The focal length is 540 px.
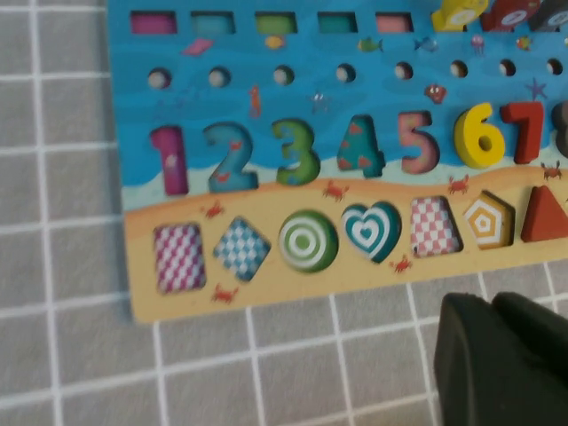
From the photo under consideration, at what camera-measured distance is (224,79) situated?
31.4cm

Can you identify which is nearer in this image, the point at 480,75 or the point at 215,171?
the point at 215,171

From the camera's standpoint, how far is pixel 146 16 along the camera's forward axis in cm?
31.3

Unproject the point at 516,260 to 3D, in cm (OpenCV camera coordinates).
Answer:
(13.9, 2.6, 32.9)

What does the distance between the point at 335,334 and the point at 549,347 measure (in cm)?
20.8

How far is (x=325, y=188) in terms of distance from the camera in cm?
31.0

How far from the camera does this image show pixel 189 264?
28.2 cm

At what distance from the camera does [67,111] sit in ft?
0.953

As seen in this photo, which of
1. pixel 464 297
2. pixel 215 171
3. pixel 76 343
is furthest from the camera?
pixel 215 171

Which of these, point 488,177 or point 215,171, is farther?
point 488,177

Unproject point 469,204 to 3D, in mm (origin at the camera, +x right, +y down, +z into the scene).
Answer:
(112, -8, 331)

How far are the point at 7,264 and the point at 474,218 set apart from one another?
0.849ft

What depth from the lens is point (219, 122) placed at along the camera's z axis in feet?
1.000

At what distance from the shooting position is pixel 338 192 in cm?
31.1

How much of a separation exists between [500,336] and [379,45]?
0.284m

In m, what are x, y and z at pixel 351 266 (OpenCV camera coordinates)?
(0.037, 0.027, 0.304)

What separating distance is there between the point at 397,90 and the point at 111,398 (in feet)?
0.783

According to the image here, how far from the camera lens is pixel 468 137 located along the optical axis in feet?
1.089

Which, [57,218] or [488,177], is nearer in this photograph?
[57,218]

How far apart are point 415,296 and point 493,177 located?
0.093 m

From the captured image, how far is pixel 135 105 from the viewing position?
295 millimetres

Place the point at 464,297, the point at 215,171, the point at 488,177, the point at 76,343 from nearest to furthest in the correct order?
1. the point at 464,297
2. the point at 76,343
3. the point at 215,171
4. the point at 488,177

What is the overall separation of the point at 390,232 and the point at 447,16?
5.74 inches
